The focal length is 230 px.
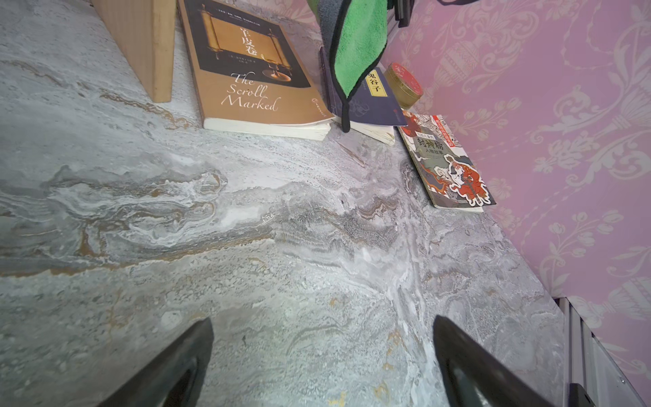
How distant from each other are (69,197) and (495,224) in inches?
24.35

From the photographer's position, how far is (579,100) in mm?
419

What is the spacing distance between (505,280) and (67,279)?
0.523 metres

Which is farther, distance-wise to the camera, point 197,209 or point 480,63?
point 480,63

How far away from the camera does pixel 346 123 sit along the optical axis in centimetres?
32.9

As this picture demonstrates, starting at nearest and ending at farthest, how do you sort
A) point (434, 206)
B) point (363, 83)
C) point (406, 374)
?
point (406, 374)
point (434, 206)
point (363, 83)

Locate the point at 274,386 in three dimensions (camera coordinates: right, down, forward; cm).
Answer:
(-3.2, 11.4, 14.9)

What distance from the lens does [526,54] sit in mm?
455

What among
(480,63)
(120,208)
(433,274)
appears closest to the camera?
(120,208)

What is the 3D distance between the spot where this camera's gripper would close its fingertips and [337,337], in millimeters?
107

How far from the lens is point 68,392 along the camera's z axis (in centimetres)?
10.7

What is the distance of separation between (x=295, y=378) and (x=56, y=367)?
0.126 metres

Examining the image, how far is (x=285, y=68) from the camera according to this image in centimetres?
31.1

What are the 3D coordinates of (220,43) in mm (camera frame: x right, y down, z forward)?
(-123, -177, 274)

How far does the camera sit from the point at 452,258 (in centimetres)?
33.1

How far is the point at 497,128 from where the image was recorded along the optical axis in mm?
510

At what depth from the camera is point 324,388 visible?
16.4cm

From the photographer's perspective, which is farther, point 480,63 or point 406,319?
point 480,63

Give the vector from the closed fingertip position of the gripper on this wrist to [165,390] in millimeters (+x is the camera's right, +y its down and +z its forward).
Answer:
(-48, 3, -27)

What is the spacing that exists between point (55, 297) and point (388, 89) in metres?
0.473

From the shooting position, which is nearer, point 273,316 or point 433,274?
point 273,316

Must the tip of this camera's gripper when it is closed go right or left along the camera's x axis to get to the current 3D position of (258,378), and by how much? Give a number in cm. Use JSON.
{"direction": "left", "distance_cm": 4.2}

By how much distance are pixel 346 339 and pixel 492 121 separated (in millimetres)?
561

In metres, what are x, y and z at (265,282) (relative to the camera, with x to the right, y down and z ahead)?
(-0.045, 0.060, 0.178)

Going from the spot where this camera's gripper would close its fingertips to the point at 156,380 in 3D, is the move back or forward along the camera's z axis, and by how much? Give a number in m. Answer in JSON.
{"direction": "back", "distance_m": 0.030}

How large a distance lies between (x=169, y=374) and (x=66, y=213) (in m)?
0.133

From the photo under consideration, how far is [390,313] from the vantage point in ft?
0.742
